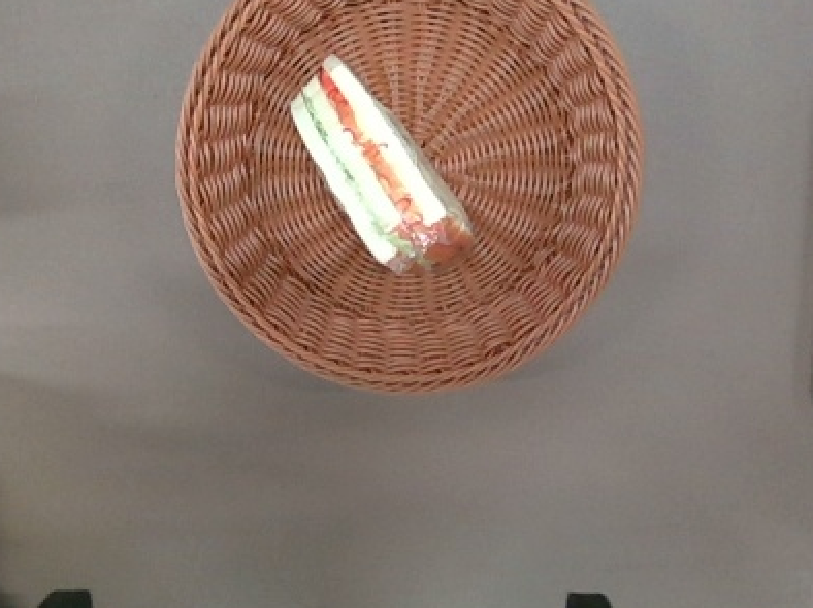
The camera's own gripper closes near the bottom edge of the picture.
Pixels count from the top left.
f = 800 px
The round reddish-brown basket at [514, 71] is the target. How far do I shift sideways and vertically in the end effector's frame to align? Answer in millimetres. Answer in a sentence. To line the gripper up with the round reddish-brown basket at [514, 71] in its own frame, it should move 92 millimeters right and 171 millimeters up.
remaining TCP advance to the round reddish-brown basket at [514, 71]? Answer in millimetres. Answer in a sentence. Measured along the approach axis, the fingertips are short of the round reddish-brown basket by 389 millimeters.
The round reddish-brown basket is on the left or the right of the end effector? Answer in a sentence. To grasp the round reddish-brown basket, the jaws have to slide right.
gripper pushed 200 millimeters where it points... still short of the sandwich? yep
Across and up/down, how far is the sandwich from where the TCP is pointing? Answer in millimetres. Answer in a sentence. The end effector points straight at the sandwich after shifting 3 millimeters right and 104 millimeters up.
